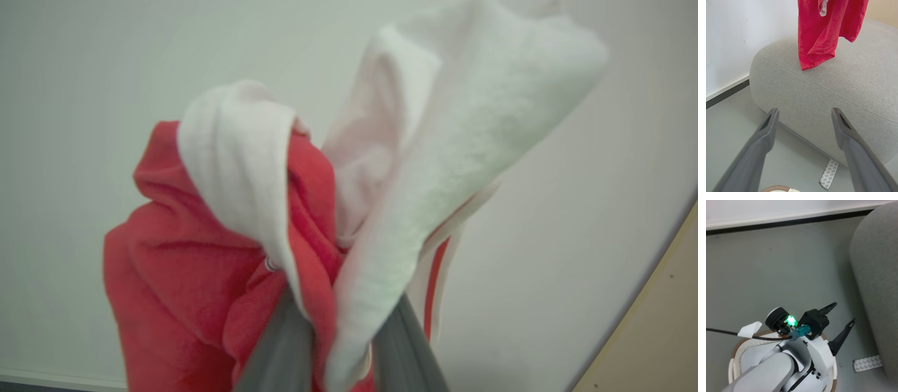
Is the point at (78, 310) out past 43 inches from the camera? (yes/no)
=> No
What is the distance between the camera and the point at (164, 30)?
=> 16 inches
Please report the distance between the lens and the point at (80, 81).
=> 16 inches
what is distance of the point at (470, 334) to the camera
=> 24 inches
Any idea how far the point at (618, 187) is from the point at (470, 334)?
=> 17 inches
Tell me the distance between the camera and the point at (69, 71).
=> 16 inches
